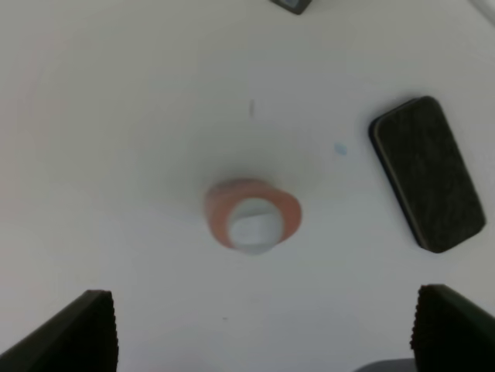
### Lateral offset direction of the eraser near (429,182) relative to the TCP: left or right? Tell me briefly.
Hmm, right.

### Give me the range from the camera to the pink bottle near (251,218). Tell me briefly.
I'd estimate 0.229 m.

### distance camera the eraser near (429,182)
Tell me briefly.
Close to 0.350 m.

